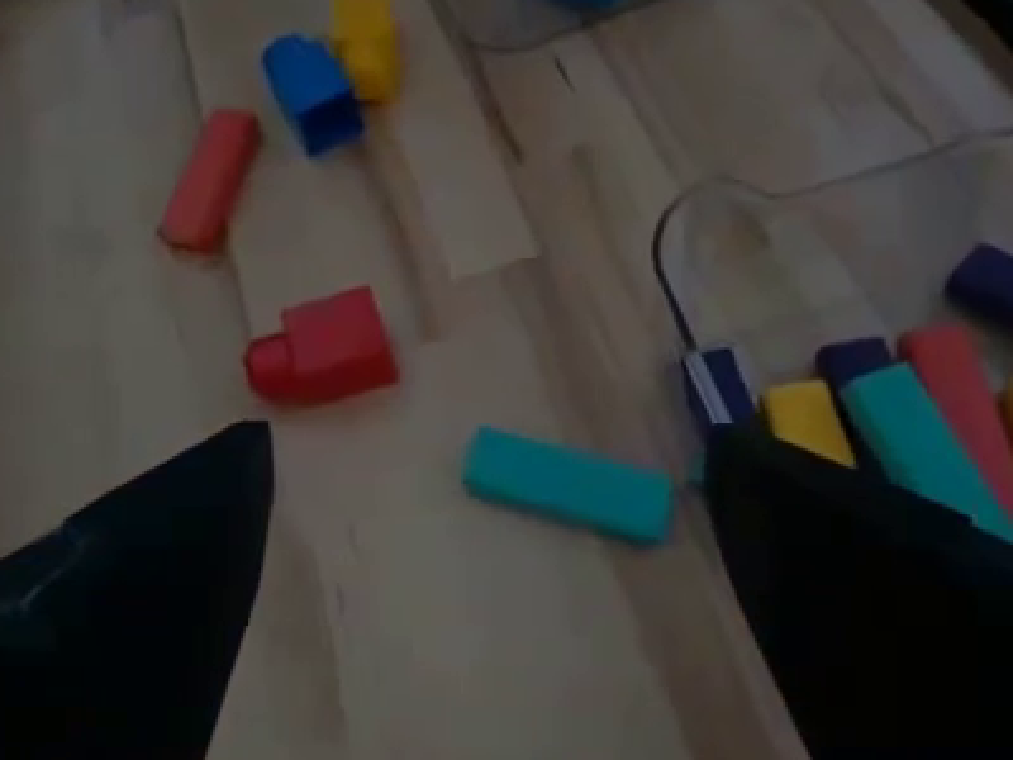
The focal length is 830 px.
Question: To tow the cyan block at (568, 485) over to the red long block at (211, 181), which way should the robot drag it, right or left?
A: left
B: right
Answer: A

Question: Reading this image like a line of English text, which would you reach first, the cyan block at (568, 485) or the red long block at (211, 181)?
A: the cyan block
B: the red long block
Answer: B

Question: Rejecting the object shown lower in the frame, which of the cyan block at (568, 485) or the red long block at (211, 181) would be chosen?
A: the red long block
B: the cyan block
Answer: A

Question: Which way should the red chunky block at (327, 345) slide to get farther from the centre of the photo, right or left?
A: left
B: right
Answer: A

